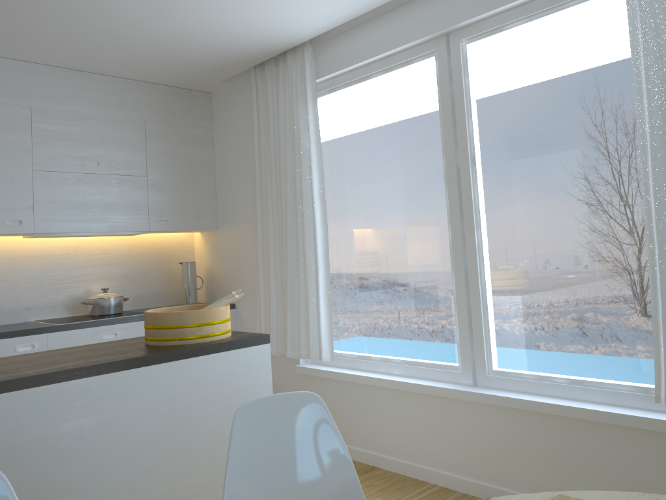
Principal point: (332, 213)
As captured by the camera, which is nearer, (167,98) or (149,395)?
(149,395)

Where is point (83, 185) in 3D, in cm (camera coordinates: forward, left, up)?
(403, 175, 20)

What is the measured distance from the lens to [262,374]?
2.51m

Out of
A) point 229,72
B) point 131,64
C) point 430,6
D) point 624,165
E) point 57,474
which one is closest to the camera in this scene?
point 57,474

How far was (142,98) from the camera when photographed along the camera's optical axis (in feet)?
14.5

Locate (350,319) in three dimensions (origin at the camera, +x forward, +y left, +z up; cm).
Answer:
(376, -12, -69)

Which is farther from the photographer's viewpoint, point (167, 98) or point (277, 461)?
point (167, 98)

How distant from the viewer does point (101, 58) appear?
3.89 m

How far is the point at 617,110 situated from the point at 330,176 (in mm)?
1870

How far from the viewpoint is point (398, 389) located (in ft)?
11.0

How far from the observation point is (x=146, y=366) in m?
2.16

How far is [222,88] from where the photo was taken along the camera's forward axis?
186 inches

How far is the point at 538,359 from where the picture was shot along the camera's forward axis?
9.28 ft

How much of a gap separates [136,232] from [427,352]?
233 centimetres

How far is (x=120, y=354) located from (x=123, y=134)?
245 centimetres

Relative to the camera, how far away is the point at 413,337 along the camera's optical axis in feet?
11.1

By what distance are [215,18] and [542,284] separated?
2336 mm

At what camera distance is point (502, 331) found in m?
2.97

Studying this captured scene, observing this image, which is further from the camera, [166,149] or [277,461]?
[166,149]

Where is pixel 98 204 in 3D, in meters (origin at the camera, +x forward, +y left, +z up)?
(4.09, 1.67, 0.07)

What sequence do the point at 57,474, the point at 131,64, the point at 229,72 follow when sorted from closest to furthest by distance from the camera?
1. the point at 57,474
2. the point at 131,64
3. the point at 229,72

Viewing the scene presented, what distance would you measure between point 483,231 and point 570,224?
18.4 inches

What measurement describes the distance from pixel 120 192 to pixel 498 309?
2.79m
